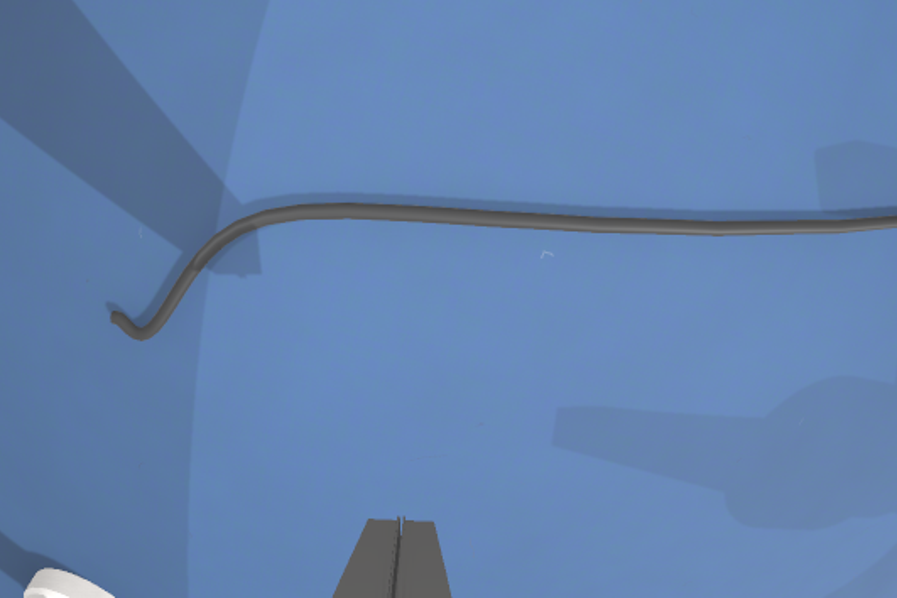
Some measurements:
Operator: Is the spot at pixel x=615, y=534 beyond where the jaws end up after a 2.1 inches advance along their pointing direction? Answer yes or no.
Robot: yes
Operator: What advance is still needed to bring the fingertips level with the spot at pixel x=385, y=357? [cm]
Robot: 6.8 centimeters
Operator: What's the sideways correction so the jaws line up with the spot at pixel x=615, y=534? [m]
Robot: right 0.089 meters
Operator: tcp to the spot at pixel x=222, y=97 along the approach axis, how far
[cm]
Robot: 6.7 centimeters
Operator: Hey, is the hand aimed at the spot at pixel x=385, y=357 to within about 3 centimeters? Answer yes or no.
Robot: yes
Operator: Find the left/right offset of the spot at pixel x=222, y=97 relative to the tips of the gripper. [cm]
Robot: left 6.0 centimeters
